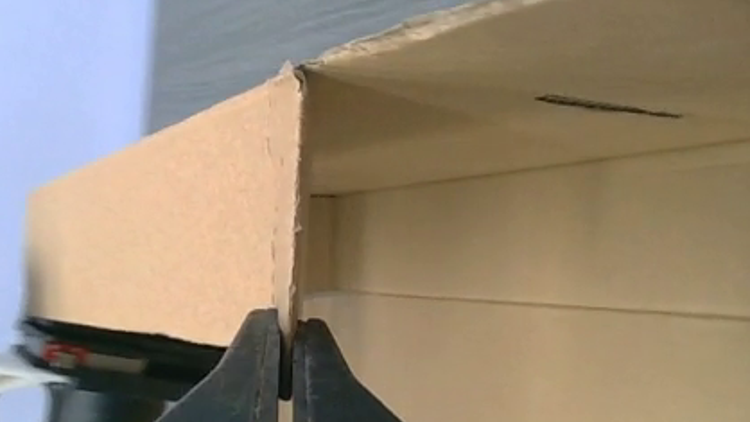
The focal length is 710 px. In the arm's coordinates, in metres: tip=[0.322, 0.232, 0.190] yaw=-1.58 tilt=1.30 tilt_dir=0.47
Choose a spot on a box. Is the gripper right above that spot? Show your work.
Box: pixel (558, 203)
Going straight down, the gripper lands at: (720, 339)
Gap right in the image ≈ -0.060 m
Gap up in the image ≈ 0.056 m
Image right, in the arm's axes = (cos(yaw), sin(yaw)) = (cos(-1.58), sin(-1.58)) = (-0.009, -1.000)
Image up, in the arm's axes = (-sin(yaw), cos(yaw)) = (1.000, -0.009)
Move = gap right × image right + gap up × image up = -0.060 × (-0.009, -1.000) + 0.056 × (1.000, -0.009) = (0.057, 0.059) m
Goal = tip + move = (0.322, 0.232) + (0.057, 0.059) = (0.379, 0.291) m
Distance to move = √(0.057² + 0.059²) = 0.082 m
Lined up (within 0.02 m)? 0.082 ≥ 0.02, so no
